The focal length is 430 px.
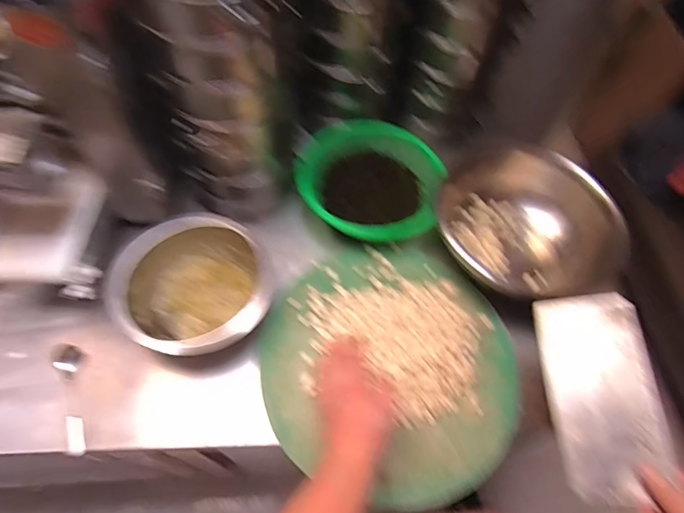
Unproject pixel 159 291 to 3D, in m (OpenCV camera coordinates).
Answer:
(-0.303, 0.057, 0.710)

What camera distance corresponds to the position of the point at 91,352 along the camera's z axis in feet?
2.299

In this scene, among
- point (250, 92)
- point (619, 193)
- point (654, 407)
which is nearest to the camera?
point (654, 407)

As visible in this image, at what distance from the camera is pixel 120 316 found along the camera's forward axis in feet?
2.037

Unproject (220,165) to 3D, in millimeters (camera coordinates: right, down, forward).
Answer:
(-205, -152, 719)

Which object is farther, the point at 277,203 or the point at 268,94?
the point at 277,203

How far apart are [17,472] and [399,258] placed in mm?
1120

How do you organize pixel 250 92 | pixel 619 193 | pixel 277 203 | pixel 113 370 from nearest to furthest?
pixel 250 92 → pixel 113 370 → pixel 277 203 → pixel 619 193

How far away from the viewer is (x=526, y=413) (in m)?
0.652

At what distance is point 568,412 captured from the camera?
0.533 meters

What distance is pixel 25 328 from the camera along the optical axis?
690 millimetres

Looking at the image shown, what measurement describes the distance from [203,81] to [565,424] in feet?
2.136

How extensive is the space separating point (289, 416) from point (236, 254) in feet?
0.957

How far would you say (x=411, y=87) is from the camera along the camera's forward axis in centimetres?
88.1

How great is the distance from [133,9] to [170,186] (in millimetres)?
365

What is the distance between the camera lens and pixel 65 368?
651 mm

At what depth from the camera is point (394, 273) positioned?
757mm

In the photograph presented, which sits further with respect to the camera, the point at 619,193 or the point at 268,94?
the point at 619,193

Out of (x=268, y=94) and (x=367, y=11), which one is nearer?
(x=268, y=94)

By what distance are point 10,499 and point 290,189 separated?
1.292m

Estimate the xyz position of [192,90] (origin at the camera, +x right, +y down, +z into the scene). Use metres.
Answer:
(-0.207, -0.231, 0.595)

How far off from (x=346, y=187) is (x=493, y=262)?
0.319m

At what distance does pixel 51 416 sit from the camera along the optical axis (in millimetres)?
628
